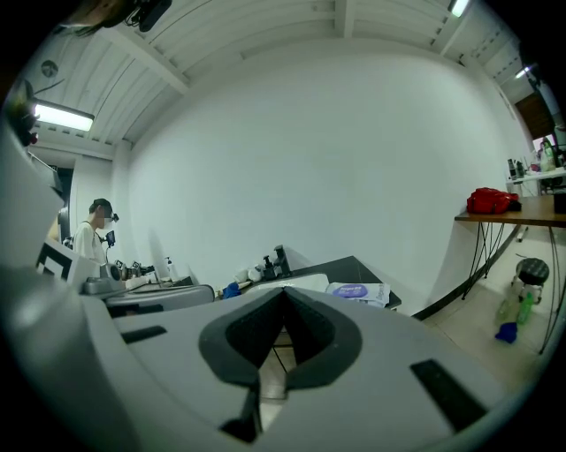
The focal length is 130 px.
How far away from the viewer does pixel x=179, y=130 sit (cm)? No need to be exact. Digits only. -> 96
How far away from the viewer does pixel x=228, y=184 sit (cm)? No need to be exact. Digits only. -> 87
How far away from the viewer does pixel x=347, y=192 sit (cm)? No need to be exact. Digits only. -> 73
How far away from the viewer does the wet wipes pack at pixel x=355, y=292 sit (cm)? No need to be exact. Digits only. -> 35
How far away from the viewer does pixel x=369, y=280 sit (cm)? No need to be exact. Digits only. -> 43
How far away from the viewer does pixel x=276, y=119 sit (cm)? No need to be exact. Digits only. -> 79
